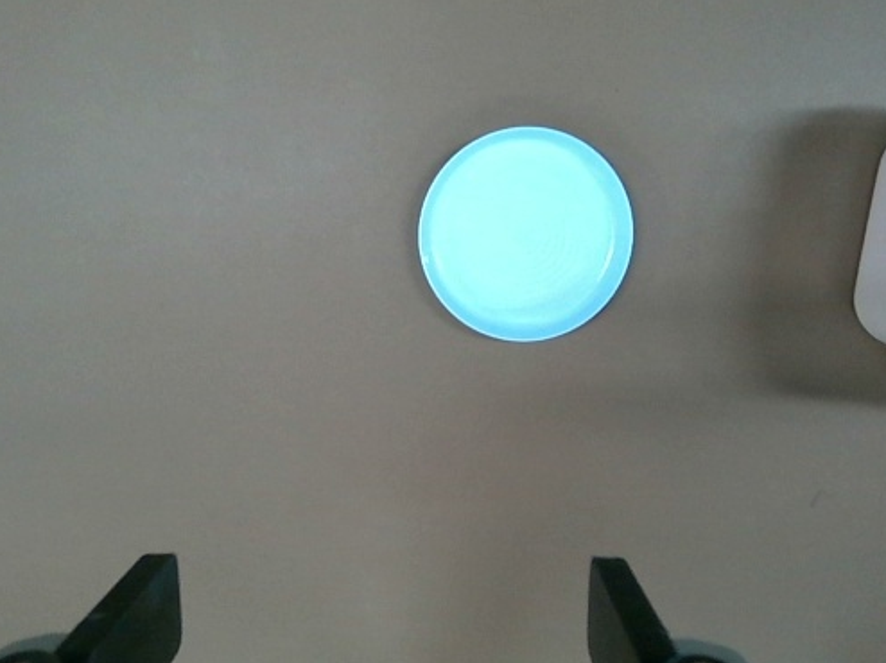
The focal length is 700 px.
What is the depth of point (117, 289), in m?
0.64
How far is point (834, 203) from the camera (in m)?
0.60
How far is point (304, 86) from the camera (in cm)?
60.5
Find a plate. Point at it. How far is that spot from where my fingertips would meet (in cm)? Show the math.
Where the fingertips would meet: pixel (383, 596), depth: about 16.4 cm
Plate: pixel (526, 214), depth: about 60.7 cm
Ahead = object depth - fingertip depth = 60.7 - 16.4 = 44.3 cm
Right of the fingertips: about 9.7 cm
Down from the fingertips: about -16.7 cm
Total distance = sqrt(ahead^2 + right^2 + down^2) = sqrt(44.3^2 + 9.7^2 + (-16.7)^2) = 48.3 cm
